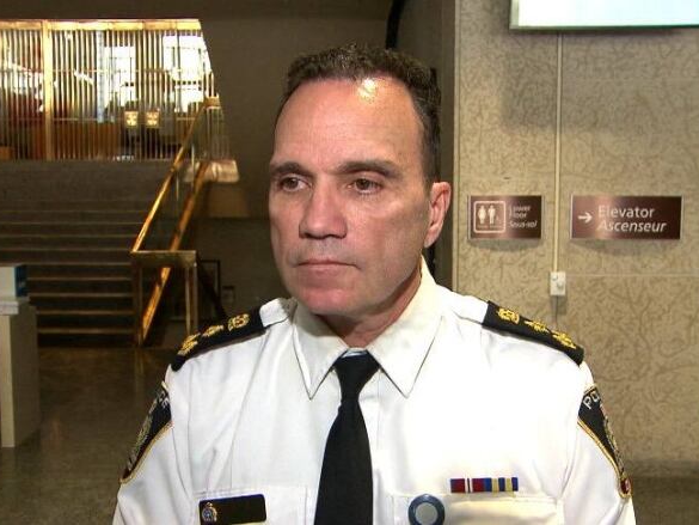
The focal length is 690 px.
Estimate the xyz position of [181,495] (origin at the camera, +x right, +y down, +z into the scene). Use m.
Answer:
(-0.27, 0.37, 1.08)

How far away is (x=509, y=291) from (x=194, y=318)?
4003mm

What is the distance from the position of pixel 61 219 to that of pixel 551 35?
701 cm

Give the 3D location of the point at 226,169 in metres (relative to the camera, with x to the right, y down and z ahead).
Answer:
(-1.79, -1.36, 9.99)

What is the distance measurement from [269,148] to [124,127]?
4.77 m

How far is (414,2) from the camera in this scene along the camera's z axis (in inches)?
191

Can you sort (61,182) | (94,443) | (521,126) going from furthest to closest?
(61,182) > (94,443) > (521,126)

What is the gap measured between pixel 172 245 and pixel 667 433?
18.7 feet

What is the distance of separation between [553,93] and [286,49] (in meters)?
3.44

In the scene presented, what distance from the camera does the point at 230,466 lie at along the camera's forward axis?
3.44 ft

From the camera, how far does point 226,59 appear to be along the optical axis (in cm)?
629

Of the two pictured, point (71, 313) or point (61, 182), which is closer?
point (71, 313)

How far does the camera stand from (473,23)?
3.21 meters

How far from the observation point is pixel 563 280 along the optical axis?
3.27 meters

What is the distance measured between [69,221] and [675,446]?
23.9ft

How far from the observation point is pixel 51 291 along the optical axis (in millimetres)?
7307

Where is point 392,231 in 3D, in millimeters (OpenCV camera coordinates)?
(59, -43, 960)

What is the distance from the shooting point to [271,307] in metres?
1.23

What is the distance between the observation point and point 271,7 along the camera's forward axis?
5554mm

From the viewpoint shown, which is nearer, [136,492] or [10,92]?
[136,492]

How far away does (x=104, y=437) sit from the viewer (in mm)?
4054

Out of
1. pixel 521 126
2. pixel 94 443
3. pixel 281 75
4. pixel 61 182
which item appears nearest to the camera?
pixel 521 126
